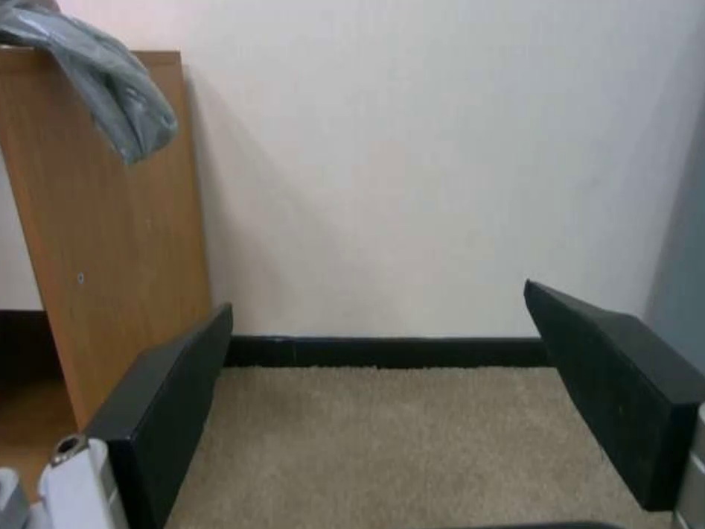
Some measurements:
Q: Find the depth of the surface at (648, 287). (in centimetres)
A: About 71.0 centimetres
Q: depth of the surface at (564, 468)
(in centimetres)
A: About 60.1 centimetres
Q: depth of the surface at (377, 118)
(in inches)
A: About 24.0 inches
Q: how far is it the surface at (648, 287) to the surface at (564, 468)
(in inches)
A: About 13.3 inches
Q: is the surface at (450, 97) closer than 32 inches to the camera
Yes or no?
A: Yes
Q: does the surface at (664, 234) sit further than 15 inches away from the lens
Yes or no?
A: Yes
